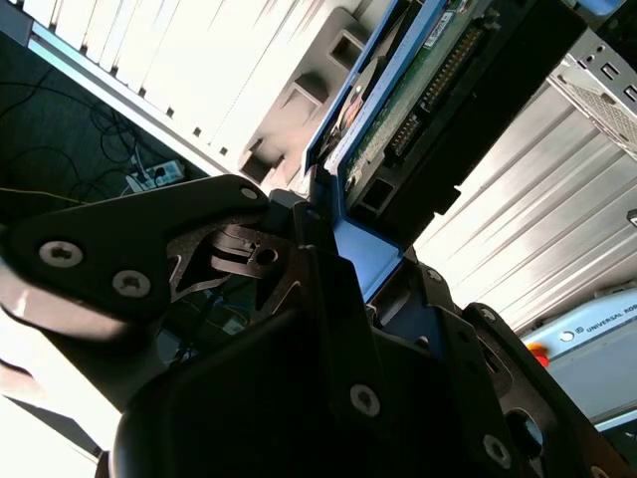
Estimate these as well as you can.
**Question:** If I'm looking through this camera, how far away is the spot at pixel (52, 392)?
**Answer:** Looks like 73 millimeters.

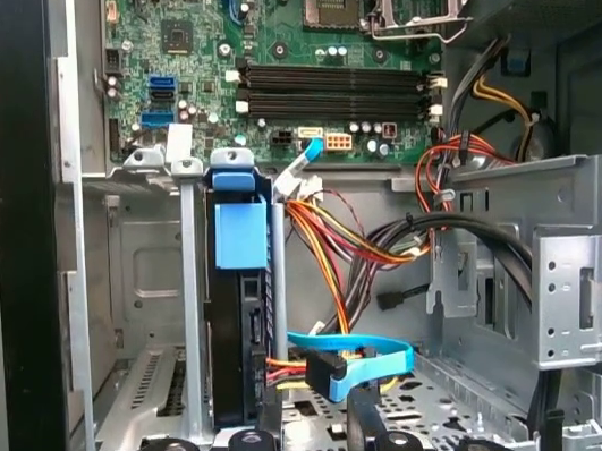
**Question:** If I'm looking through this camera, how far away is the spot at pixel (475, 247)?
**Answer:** Looks like 310 millimeters.

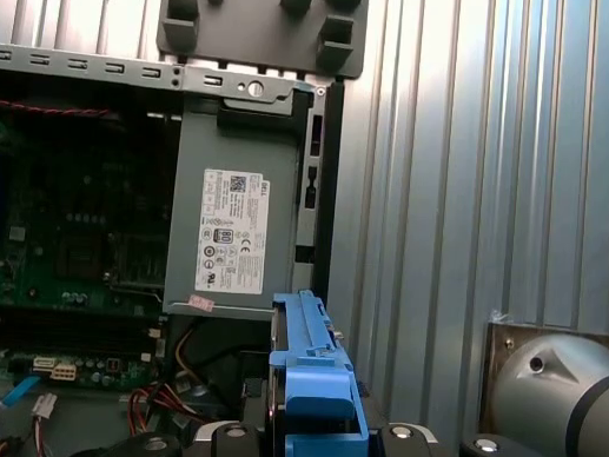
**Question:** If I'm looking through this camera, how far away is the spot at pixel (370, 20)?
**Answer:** Looks like 482 millimeters.

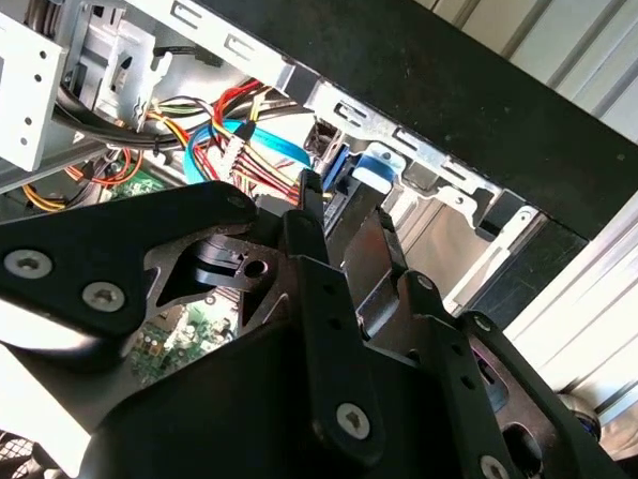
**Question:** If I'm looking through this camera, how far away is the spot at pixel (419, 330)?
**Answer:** Looks like 102 millimeters.

